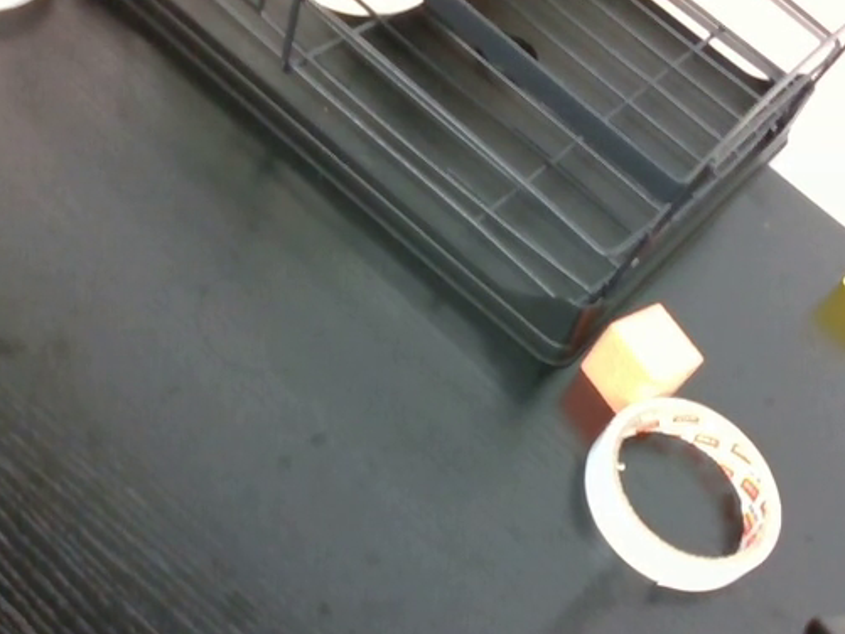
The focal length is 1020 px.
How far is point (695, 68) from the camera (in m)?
0.680
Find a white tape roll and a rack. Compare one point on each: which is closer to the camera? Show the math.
White tape roll: pixel (685, 572), depth ≈ 47.1 cm
Rack: pixel (543, 139), depth ≈ 59.2 cm
Depths: 47.1 < 59.2
Answer: white tape roll
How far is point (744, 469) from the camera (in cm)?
51.6
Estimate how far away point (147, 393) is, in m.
0.429
